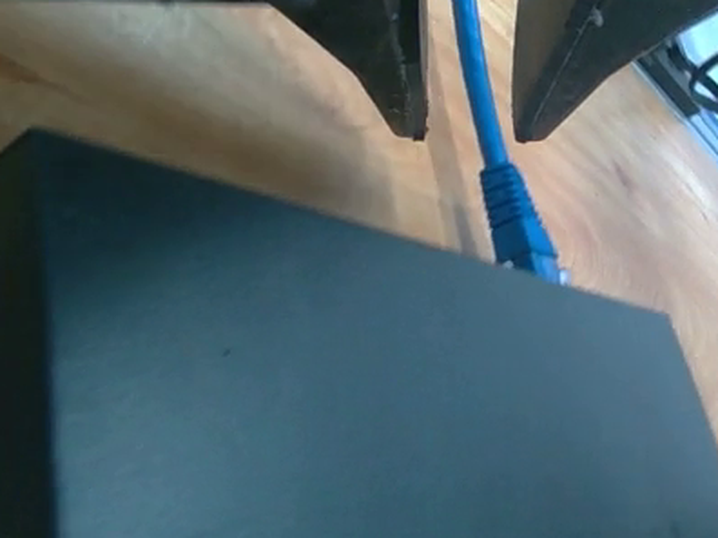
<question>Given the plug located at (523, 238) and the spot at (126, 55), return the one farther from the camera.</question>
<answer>the plug located at (523, 238)</answer>
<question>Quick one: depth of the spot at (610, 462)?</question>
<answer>12.3 cm</answer>
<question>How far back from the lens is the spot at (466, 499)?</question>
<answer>9.0 cm</answer>
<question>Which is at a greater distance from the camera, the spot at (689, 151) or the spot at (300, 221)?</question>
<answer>the spot at (689, 151)</answer>
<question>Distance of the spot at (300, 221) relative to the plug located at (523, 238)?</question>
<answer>8.4 cm</answer>
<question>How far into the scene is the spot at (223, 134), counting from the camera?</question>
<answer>12.3 cm</answer>
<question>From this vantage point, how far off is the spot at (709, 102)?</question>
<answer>46.3 cm</answer>
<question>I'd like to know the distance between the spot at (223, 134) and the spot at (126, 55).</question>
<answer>1.8 cm</answer>
